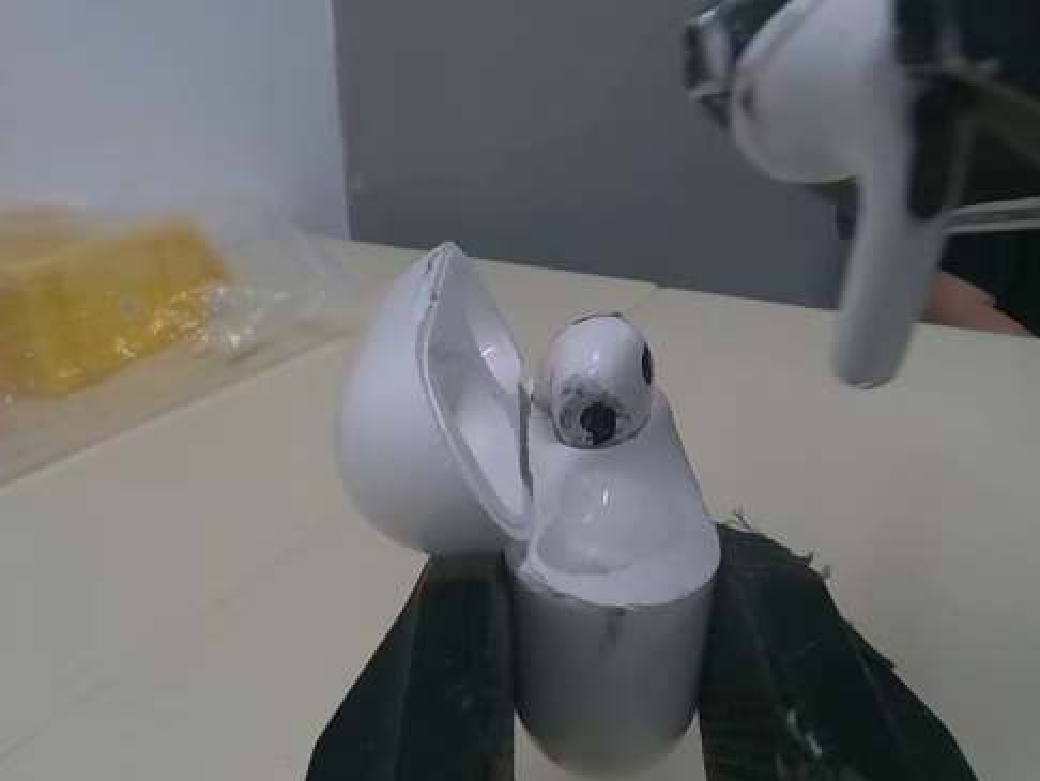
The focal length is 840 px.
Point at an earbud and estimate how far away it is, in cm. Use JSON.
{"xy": [595, 381], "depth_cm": 7.8}
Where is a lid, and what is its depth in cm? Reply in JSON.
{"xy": [433, 409], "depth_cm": 7.2}
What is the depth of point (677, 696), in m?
0.077
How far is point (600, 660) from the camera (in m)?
0.074
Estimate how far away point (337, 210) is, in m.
0.886
